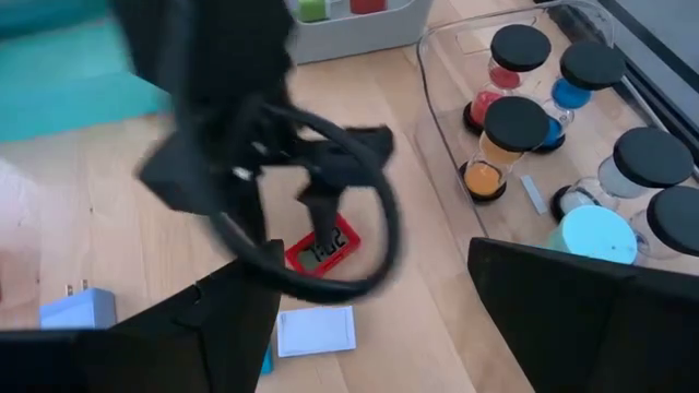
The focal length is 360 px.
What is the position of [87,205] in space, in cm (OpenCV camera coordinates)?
(-26.4, 1.1, 35.6)

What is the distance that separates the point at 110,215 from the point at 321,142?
0.838 ft

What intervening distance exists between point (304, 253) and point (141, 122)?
0.817 ft

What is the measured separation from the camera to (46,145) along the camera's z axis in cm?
38.9

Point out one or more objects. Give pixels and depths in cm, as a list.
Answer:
- cylinder tray [459, 131]: 37.5 cm

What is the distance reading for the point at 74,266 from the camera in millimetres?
329

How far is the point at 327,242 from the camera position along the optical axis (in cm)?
27.4

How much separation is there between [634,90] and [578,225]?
10.14 inches

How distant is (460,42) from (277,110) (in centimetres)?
31.5

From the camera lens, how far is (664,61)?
148.6cm

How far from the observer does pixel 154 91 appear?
1.227ft

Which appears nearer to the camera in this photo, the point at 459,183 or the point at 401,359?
the point at 401,359

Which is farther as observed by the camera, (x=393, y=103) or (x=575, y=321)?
(x=393, y=103)

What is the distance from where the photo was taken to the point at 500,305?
9.0cm

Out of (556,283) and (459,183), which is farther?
(459,183)

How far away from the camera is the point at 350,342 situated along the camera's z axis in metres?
0.278

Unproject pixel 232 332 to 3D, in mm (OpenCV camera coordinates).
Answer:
(-23, 27, 70)

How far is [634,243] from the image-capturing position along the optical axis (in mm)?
215
